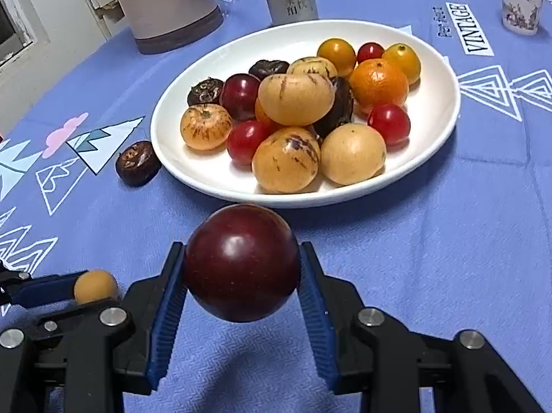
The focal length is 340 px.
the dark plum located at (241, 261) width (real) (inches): 1.6
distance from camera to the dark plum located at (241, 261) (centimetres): 10.1
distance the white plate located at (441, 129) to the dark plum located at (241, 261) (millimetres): 171
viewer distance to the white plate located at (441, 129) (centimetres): 19.7
